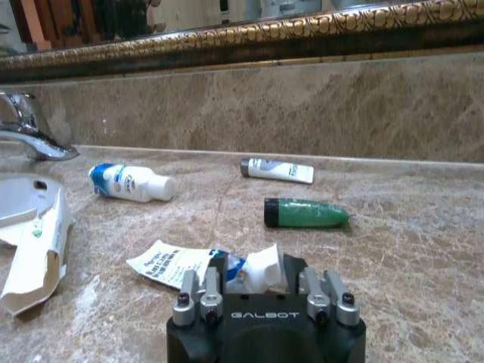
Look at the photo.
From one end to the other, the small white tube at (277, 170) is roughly 11 cm.
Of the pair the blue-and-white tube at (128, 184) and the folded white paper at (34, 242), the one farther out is the blue-and-white tube.
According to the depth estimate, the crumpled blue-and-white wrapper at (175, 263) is 26 cm from the camera.
